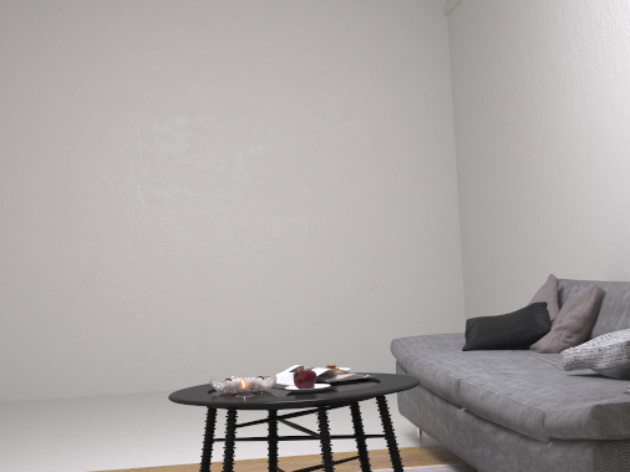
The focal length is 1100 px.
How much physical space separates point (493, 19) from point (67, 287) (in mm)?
3878

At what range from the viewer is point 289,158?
8.98m

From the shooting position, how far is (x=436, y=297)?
29.7ft

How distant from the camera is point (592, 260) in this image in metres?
6.01

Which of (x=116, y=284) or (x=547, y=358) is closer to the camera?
(x=547, y=358)

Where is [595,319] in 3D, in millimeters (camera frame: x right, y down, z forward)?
(1248, 371, 4892)

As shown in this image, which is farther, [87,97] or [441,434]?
[87,97]

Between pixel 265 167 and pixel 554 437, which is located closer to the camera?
pixel 554 437

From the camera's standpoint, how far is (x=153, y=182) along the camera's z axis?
29.1 feet

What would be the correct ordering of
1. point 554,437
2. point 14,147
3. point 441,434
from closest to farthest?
point 554,437, point 441,434, point 14,147

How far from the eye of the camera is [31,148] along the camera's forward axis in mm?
8777

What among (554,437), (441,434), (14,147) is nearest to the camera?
(554,437)

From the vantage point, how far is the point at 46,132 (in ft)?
28.9

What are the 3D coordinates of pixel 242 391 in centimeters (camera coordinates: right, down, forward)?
(-27, 58, 412)

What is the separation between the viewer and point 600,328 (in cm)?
479

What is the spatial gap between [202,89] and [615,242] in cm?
427

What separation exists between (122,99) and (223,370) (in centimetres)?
232

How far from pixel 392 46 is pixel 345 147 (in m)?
0.92

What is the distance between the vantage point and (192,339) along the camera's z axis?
8.84 meters

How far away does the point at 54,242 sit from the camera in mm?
8766

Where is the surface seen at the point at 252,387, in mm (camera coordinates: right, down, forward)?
(-231, 559, 4045)

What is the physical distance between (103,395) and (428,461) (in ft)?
14.6

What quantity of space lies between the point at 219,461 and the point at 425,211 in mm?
4245
